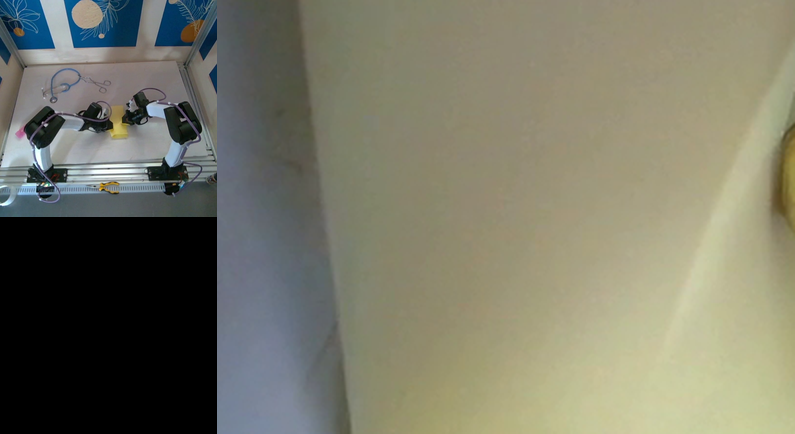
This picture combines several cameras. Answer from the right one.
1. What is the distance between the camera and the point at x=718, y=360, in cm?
11.1 centimetres
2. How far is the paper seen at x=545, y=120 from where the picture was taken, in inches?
3.1 inches
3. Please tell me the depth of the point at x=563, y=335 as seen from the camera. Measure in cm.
8.6 centimetres
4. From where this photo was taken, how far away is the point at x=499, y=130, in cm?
7.5 centimetres
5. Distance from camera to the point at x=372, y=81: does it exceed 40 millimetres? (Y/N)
Y
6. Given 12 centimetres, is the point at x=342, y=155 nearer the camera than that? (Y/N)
Y
